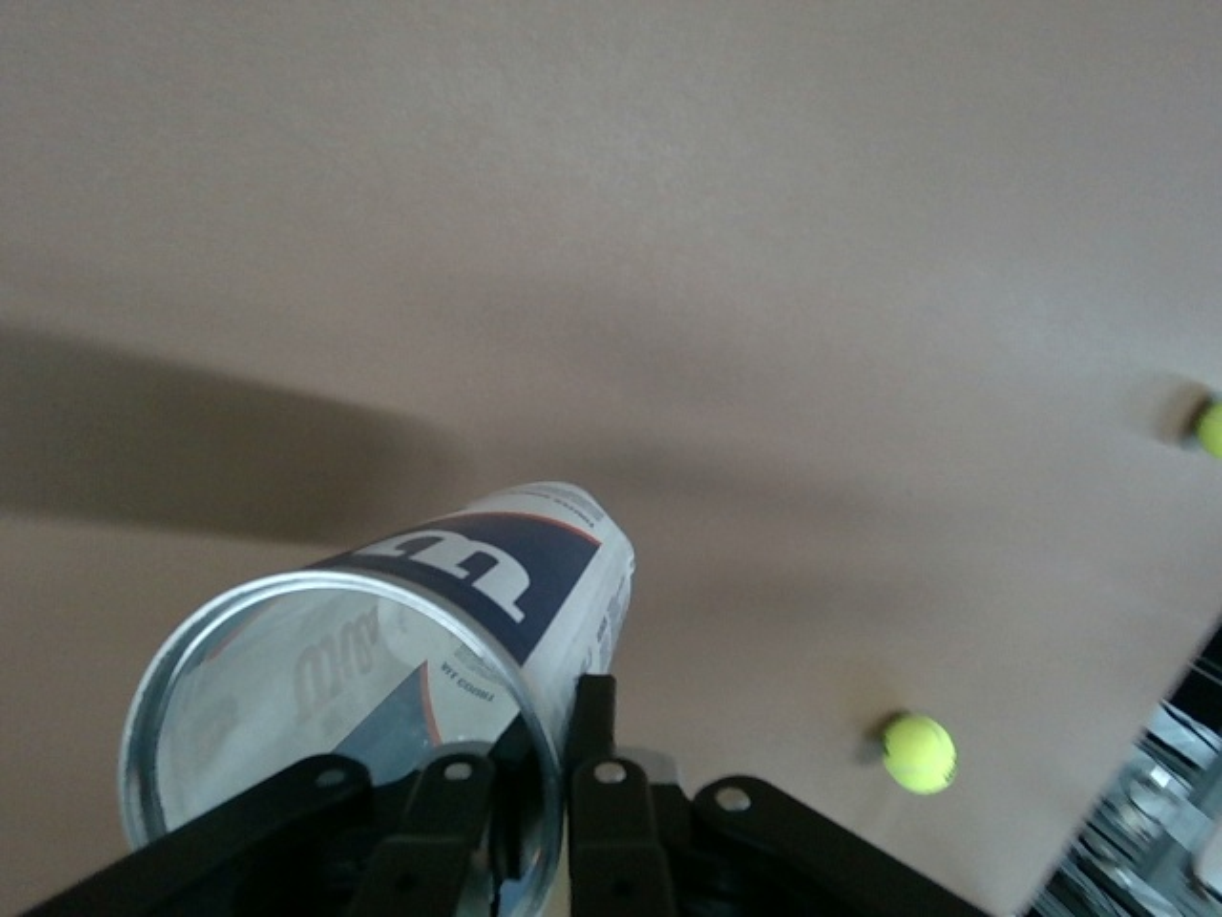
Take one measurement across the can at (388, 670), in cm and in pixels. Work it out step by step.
True span ≈ 7.5 cm
Opposite edges: (174, 633), (571, 703)
Span in the image = √((571 - 174)² + (703 - 633)²) = 403 px
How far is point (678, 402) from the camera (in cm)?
45.0
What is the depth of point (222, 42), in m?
0.280
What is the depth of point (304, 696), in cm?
17.1
